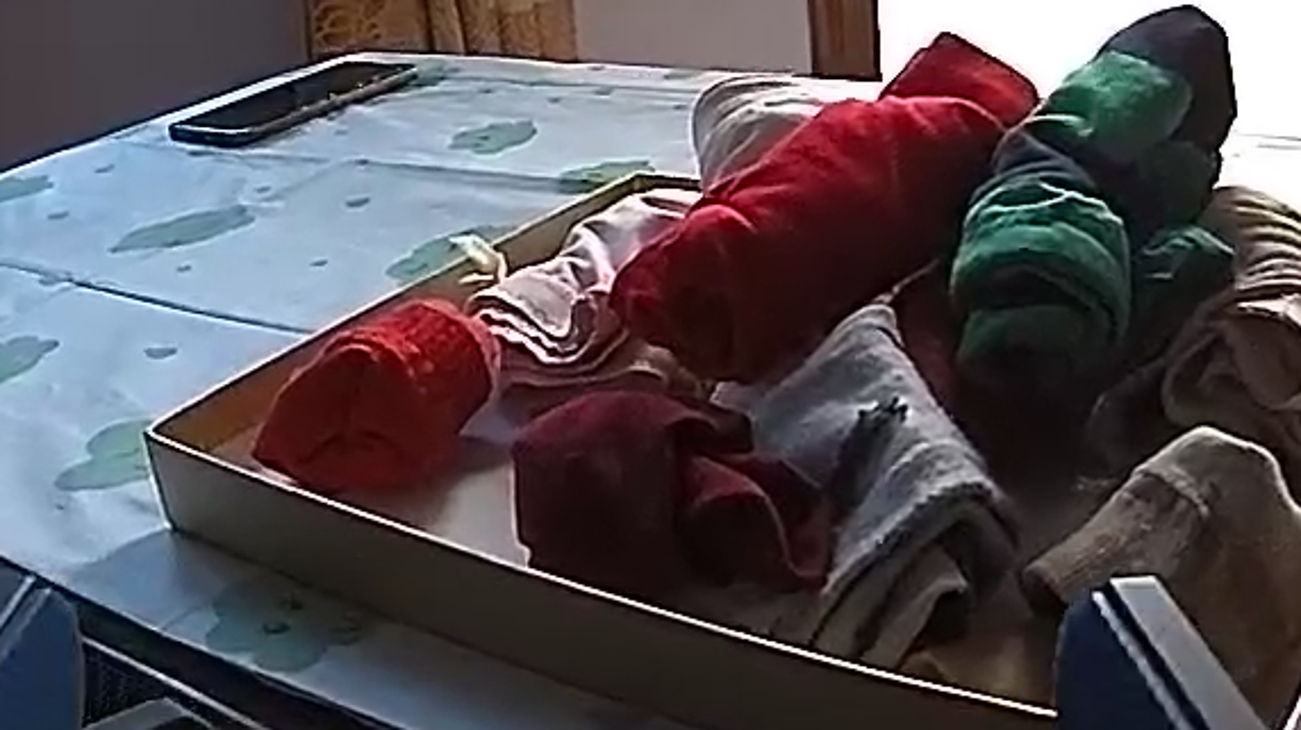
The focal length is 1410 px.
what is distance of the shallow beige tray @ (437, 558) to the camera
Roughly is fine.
0.32 m.
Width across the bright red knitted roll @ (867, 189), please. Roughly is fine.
0.05 m.
